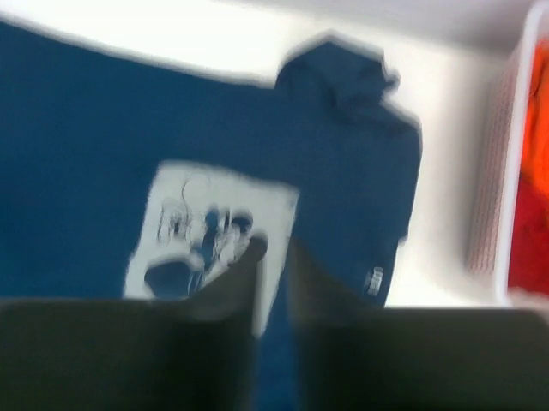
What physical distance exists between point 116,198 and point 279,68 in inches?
10.22

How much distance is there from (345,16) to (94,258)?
0.440m

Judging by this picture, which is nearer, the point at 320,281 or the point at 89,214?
the point at 320,281

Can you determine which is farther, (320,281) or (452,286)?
(452,286)

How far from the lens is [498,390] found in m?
0.028

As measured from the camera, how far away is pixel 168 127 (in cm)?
41.2

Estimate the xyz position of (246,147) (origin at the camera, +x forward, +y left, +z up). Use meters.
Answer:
(0.413, 0.036, 0.077)

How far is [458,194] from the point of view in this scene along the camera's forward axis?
0.425 meters

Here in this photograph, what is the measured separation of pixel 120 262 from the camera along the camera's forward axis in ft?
1.298

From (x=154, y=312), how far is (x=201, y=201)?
0.382 m

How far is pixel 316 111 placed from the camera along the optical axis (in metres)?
0.420

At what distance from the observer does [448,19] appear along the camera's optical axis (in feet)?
1.467

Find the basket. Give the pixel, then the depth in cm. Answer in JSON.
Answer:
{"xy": [502, 171], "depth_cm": 34.7}

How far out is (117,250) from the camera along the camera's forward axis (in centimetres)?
39.7

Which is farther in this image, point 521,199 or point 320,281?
point 521,199

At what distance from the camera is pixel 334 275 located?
0.403 meters

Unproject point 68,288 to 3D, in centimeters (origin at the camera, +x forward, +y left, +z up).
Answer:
(38.9, 24.3, -9.3)

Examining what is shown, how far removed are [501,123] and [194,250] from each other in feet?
1.265
